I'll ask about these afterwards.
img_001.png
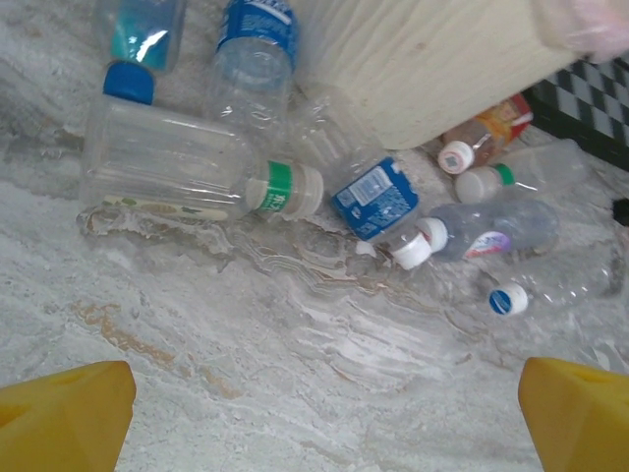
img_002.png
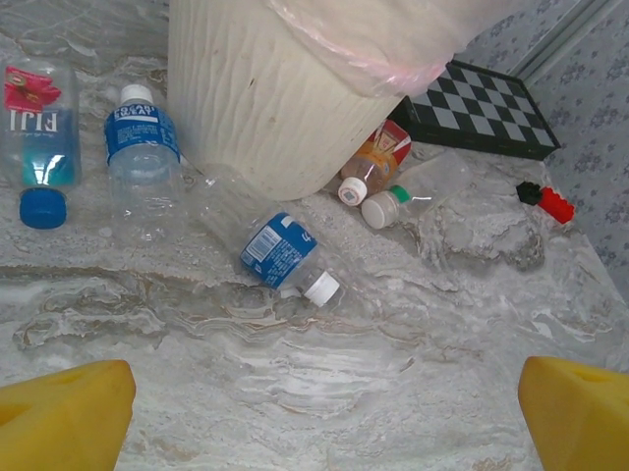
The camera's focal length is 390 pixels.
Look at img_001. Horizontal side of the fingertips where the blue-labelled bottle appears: left
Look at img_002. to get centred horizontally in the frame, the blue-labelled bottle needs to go right.
